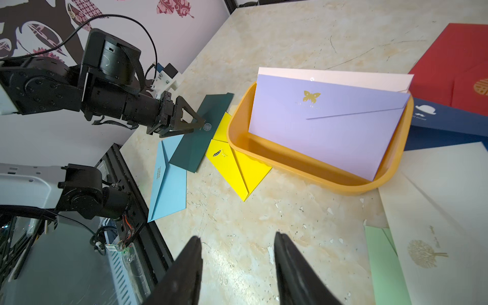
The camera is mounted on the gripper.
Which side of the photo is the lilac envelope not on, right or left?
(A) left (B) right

A

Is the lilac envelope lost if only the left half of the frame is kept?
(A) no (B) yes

B

